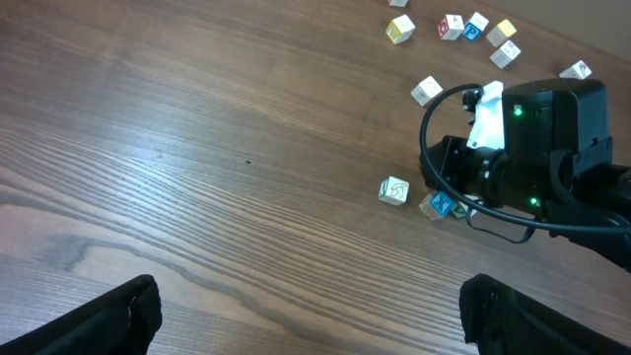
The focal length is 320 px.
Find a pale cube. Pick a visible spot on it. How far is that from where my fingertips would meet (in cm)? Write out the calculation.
Where the fingertips would meet: at (313, 291), depth: about 9.5 cm
Pale cube: at (395, 187), depth: about 44.1 cm
Ahead = object depth - fingertip depth = 44.1 - 9.5 = 34.6 cm
Right of the fingertips: about 11.0 cm
Down from the fingertips: about -2.1 cm
Straight-line distance = sqrt(ahead^2 + right^2 + down^2) = sqrt(34.6^2 + 11.0^2 + (-2.1)^2) = 36.4 cm
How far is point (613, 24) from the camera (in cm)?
59.6
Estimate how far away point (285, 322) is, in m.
0.40
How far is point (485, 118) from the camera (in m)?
0.36
